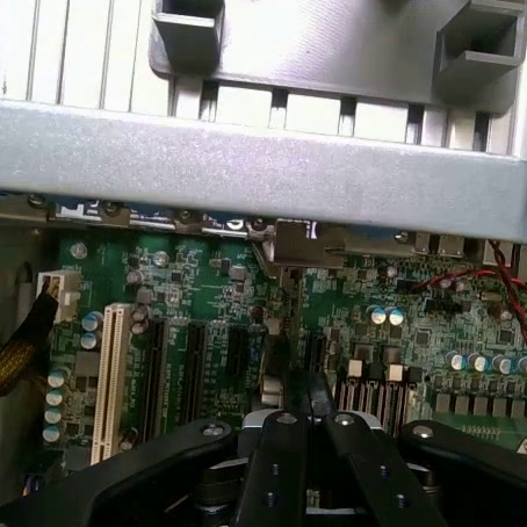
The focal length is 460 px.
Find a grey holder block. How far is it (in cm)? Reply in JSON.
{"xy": [474, 77], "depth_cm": 23.7}
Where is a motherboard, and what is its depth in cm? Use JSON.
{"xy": [438, 353], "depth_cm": 24.5}
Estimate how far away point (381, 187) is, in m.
0.087
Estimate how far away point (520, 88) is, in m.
0.268
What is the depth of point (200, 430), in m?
0.104
